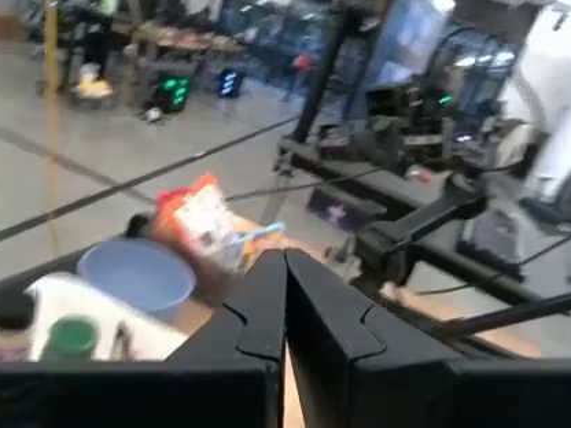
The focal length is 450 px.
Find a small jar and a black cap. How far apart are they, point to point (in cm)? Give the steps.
Small jar: at (3, 334), depth ≈ 39.9 cm
Black cap: at (11, 305), depth ≈ 40.5 cm
Offset across the image ≈ 2.5 cm
Depth offset = 40.5 − 39.9 = 0.6 cm
Total distance = √(offset across the image² + depth offset²) = √(2.5² + 0.6²) = 2.6 cm
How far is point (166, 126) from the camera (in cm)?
466.5
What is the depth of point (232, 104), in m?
5.601
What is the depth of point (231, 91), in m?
5.544
